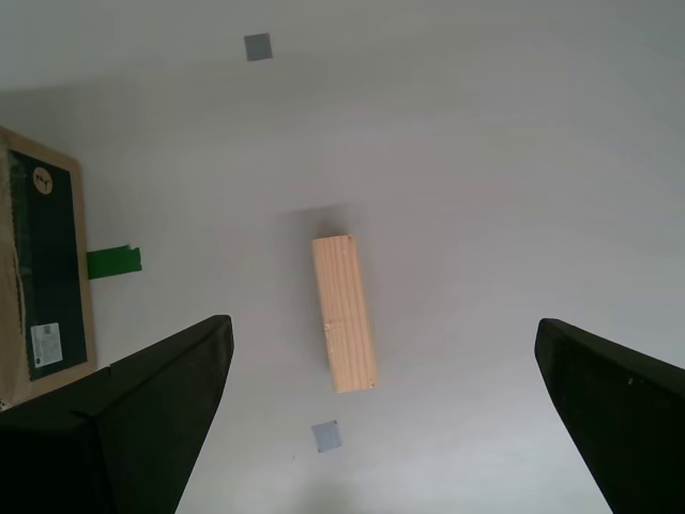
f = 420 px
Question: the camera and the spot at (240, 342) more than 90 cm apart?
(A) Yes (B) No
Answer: B

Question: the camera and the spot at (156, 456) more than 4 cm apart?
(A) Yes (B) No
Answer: A

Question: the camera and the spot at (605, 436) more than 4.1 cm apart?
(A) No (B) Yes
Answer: B

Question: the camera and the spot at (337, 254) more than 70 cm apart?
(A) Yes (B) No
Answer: B

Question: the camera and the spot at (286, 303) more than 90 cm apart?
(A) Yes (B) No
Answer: B

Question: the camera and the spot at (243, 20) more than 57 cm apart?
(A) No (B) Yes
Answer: A

